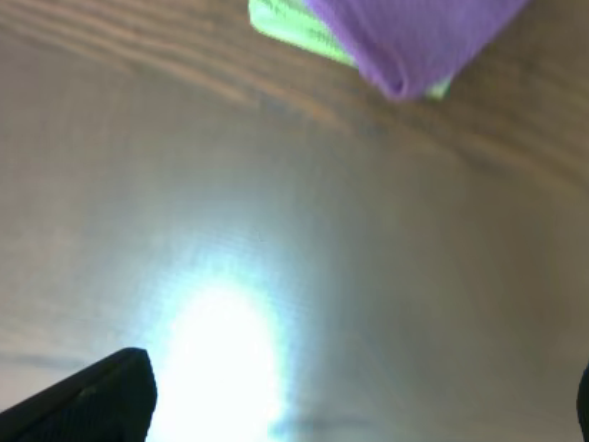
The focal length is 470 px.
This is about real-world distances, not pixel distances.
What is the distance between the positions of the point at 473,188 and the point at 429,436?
0.561 feet

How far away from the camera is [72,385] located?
0.08 m

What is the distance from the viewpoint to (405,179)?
0.927ft

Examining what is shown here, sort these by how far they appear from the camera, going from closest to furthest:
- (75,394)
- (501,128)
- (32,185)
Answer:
(75,394) < (501,128) < (32,185)

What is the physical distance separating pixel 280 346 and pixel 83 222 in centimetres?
14.3

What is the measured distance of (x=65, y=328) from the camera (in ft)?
1.03

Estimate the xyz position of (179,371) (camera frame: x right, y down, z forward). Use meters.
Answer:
(-0.072, 0.096, 0.312)

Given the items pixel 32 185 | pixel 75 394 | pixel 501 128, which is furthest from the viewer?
pixel 32 185

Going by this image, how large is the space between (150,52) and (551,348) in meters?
0.32

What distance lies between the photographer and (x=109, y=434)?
0.09 metres

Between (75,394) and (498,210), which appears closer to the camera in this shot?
(75,394)

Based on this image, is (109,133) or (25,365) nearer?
(109,133)

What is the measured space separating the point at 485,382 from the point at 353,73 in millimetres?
219

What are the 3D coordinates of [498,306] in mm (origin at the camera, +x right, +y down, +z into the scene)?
(134, 57, 290)

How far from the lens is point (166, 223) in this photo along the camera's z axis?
0.977 feet

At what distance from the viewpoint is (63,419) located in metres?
0.07

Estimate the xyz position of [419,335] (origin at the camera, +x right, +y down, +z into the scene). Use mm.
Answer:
(82, 75, 297)

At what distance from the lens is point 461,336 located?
29.5 cm

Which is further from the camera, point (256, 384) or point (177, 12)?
point (256, 384)

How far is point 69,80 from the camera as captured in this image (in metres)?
0.29

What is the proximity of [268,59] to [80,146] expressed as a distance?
0.12 m

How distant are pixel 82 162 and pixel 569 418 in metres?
0.36

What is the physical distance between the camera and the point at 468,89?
0.891 ft
